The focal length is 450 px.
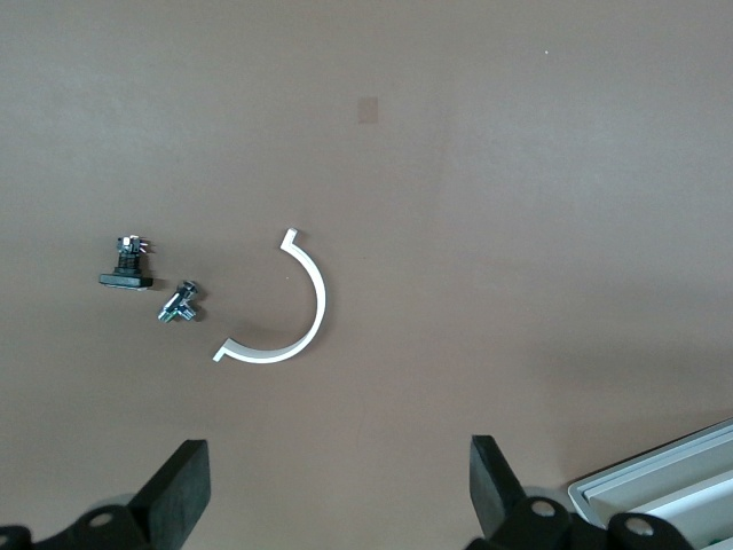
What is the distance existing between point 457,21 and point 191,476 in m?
0.532

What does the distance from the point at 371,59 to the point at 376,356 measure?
14.25 inches

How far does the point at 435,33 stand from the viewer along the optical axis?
504mm

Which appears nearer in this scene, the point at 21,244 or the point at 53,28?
the point at 53,28

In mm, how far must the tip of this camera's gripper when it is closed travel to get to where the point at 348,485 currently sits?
506

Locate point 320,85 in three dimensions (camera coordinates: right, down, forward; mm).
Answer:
(-58, -227, 515)

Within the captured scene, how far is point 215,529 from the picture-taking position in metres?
0.632

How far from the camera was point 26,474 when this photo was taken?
2.020ft

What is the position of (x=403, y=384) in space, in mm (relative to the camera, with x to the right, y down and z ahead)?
(44, 138, 587)

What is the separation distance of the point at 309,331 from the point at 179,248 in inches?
7.63

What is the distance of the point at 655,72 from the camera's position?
51.0 cm

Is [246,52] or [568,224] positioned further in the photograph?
[568,224]

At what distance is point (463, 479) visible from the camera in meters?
0.615

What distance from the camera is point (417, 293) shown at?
56.3 centimetres

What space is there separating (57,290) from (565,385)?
0.672 metres

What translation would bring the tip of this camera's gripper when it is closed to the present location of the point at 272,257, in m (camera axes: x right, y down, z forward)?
(-0.112, -0.091, 0.391)

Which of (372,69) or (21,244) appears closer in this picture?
(372,69)

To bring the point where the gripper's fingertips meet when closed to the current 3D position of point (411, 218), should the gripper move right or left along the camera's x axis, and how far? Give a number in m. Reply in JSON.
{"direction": "right", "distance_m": 0.061}

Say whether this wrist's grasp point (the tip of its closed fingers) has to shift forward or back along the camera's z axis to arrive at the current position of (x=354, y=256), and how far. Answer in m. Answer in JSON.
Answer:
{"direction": "forward", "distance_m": 0.390}

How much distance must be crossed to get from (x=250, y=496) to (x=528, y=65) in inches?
26.18

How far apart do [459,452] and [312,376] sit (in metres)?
0.228

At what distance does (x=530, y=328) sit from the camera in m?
0.571

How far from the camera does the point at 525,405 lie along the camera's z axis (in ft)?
1.944

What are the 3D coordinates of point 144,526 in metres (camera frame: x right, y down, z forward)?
(-0.057, 0.062, 0.111)

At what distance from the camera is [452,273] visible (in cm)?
55.8
